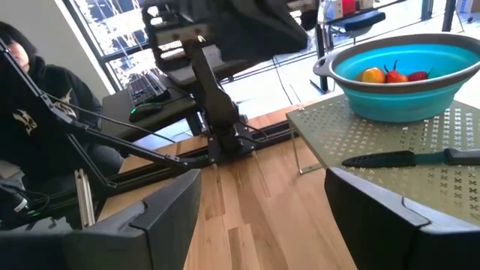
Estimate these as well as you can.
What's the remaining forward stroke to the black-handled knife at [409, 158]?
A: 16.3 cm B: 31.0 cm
A

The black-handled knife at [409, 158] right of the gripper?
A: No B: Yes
B

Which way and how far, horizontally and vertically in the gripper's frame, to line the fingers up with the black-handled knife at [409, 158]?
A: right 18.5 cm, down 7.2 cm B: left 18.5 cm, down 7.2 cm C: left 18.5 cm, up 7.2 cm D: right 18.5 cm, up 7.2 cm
A

